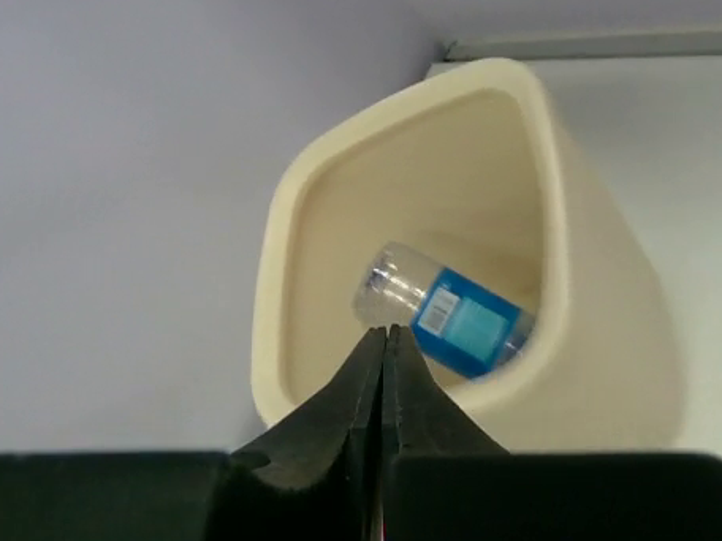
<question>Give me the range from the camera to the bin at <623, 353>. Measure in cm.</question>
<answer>31.4 centimetres</answer>
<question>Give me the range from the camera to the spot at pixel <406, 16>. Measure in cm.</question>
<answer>76.3 centimetres</answer>
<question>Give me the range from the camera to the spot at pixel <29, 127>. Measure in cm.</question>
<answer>53.3 centimetres</answer>
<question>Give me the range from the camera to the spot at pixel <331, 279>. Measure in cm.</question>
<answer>42.6 centimetres</answer>
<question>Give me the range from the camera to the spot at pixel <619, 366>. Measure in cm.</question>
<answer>31.0 centimetres</answer>
